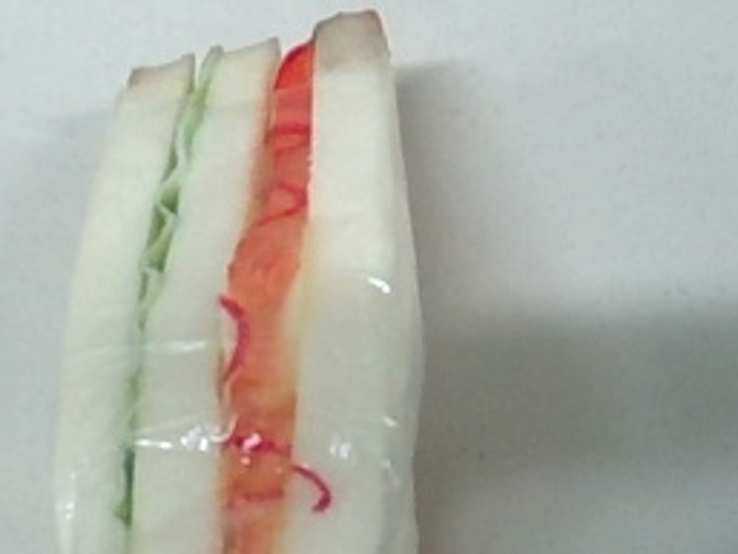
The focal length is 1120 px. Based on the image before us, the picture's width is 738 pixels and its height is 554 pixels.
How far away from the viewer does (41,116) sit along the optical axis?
23.0 centimetres

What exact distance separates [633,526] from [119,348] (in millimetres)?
127

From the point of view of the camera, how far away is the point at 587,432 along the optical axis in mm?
230

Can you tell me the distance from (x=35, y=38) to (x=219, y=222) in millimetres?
90

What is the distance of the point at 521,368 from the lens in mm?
229

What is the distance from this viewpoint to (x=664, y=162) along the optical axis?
223 mm

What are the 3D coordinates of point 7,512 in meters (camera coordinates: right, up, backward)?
(-0.081, -0.053, -0.241)

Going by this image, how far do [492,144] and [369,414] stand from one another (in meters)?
0.095

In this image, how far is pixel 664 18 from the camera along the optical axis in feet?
0.722

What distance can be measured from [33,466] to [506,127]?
4.88 inches

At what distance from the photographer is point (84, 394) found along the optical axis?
0.486 feet

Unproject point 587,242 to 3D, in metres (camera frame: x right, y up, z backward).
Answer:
(0.043, 0.006, -0.226)

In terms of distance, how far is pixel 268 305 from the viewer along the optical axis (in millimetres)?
151

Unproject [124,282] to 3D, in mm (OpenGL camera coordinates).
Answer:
(-35, -1, -158)

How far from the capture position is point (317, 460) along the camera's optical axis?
139mm

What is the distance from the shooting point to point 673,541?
0.232 m
